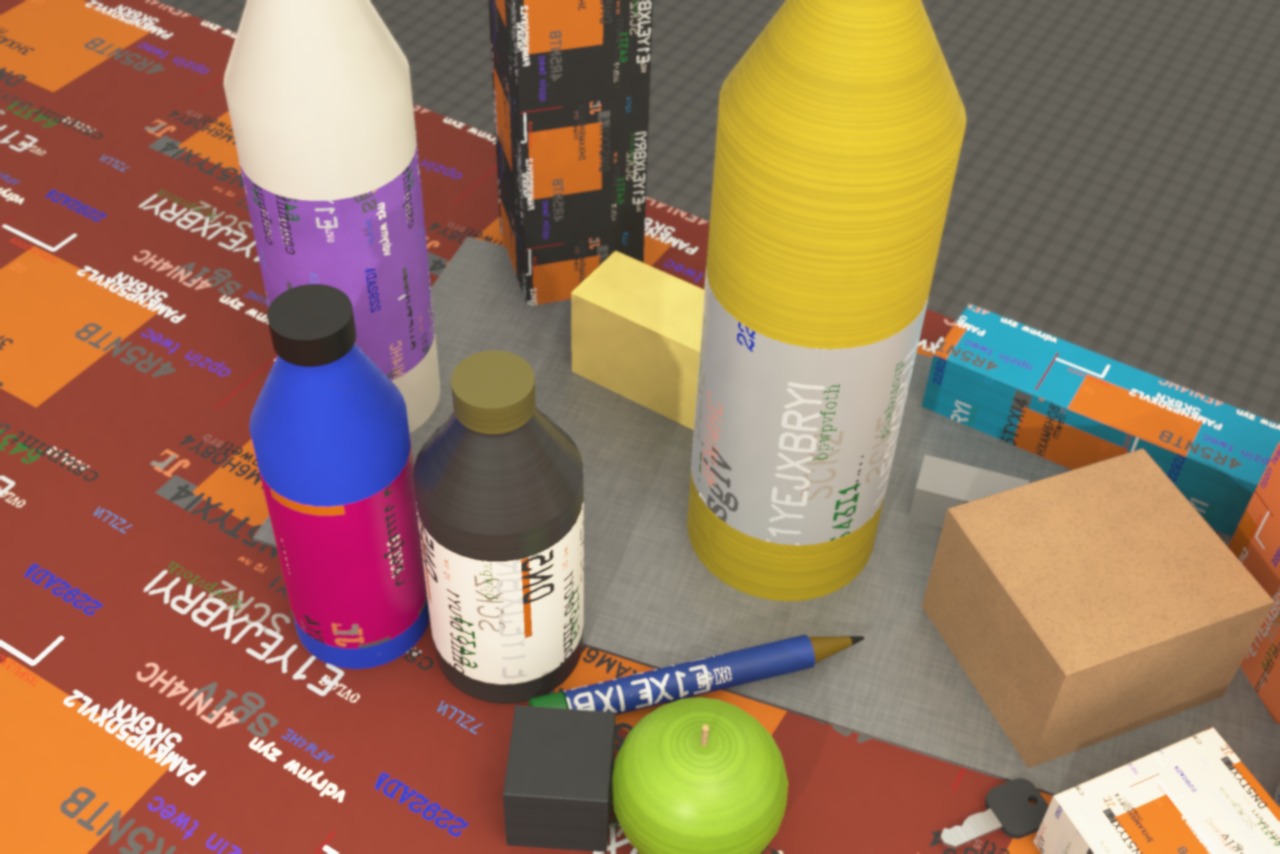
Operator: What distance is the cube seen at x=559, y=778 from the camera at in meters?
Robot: 0.564
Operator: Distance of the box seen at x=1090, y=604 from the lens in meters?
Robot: 0.589
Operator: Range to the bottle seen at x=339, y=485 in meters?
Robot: 0.557
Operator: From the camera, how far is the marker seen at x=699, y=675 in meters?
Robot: 0.626
